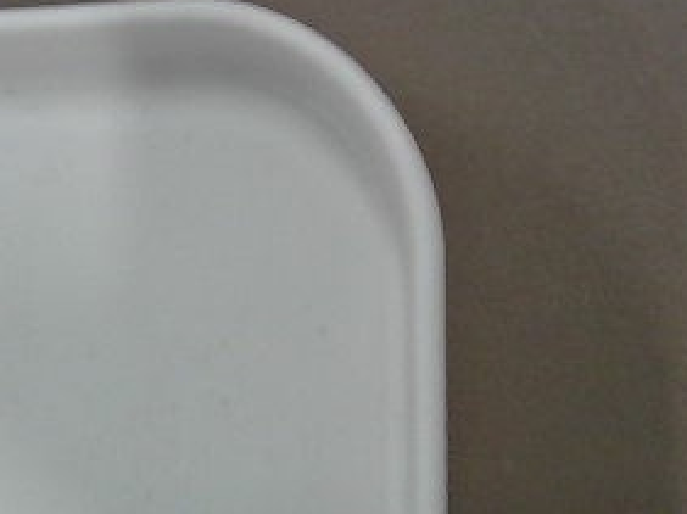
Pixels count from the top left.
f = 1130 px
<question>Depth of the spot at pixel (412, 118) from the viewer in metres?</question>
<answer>about 0.160 meters</answer>
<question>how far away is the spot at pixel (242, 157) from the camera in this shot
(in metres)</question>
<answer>about 0.163 meters</answer>
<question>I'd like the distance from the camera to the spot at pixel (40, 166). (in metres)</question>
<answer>about 0.171 meters</answer>
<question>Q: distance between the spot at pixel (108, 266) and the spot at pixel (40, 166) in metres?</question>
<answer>about 0.019 meters</answer>
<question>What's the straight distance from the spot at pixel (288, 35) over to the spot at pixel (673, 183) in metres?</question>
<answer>about 0.056 meters</answer>
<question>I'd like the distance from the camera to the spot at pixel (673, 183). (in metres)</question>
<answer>about 0.151 meters</answer>
